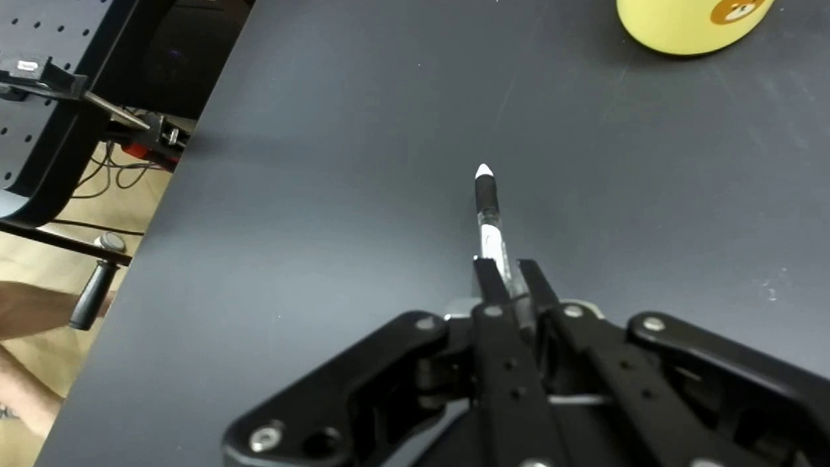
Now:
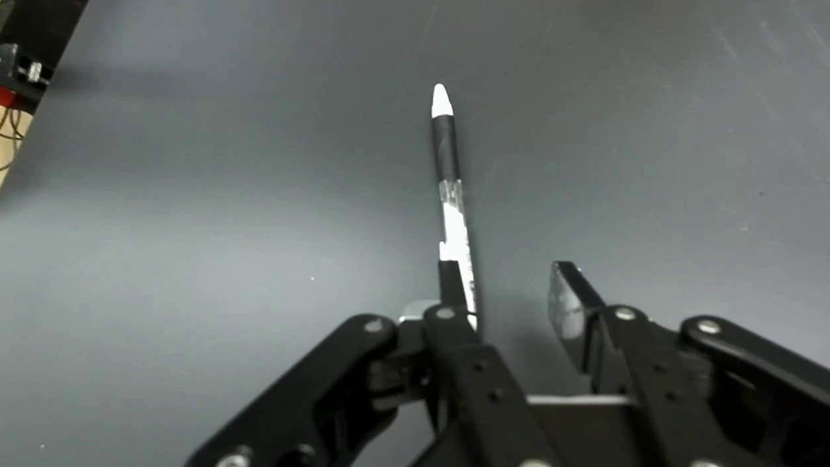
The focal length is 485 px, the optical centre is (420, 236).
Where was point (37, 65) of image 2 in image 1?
[175, 131]
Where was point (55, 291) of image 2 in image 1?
[188, 316]
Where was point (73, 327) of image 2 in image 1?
[203, 346]
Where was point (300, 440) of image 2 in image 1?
on the gripper
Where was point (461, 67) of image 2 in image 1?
[523, 147]
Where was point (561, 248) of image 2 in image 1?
[604, 302]
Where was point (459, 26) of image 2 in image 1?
[521, 113]
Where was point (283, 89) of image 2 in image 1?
[375, 160]
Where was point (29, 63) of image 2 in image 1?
[170, 129]
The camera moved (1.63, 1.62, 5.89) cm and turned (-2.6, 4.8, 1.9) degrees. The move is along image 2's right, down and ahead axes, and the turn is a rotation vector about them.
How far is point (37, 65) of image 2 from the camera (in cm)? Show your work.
In image 1: (175, 131)
Lens distortion: small
Without the rotation = (175, 131) rotated by (2.6, -4.8, -1.9) degrees = (115, 111)
Shift in x = 115 - 37 = 78 px
Pixels from centre = 115 - 420 = -305 px
Depth = (focal length * move right - pixels from centre * move ahead) / shift = (485 * 1.63 - (-305) * 5.89) / 78 = (790.55 - (-1796.45)) / 78 = 2587 / 78 = 33.2 cm
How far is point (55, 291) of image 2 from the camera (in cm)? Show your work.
In image 1: (188, 316)
Lens distortion: small
Without the rotation = (188, 316) rotated by (2.6, -4.8, -1.9) degrees = (140, 305)
Shift in x = 140 - 55 = 85 px
Pixels from centre = 140 - 420 = -280 px
Depth = (focal length * move right - pixels from centre * move ahead) / shift = (485 * 1.63 - (-280) * 5.89) / 85 = (790.55 - (-1649.2)) / 85 = 2439.75 / 85 = 28.7 cm
